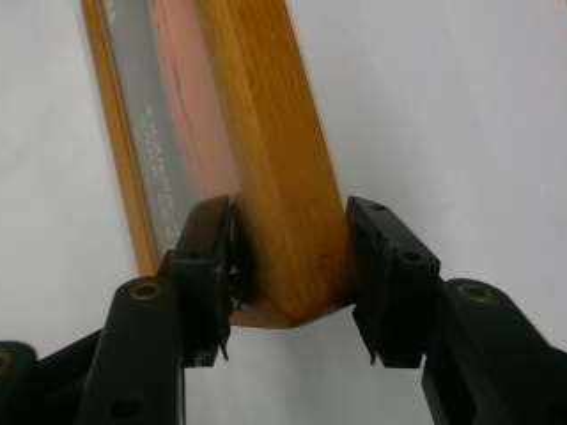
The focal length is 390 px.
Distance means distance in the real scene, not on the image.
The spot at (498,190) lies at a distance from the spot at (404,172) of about 0.06 m.
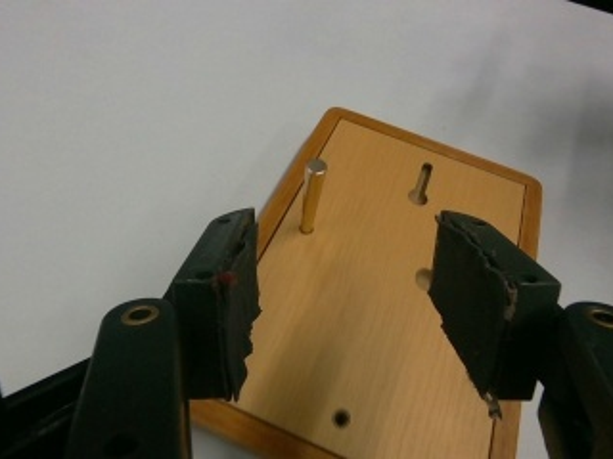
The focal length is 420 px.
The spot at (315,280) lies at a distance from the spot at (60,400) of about 0.11 m.
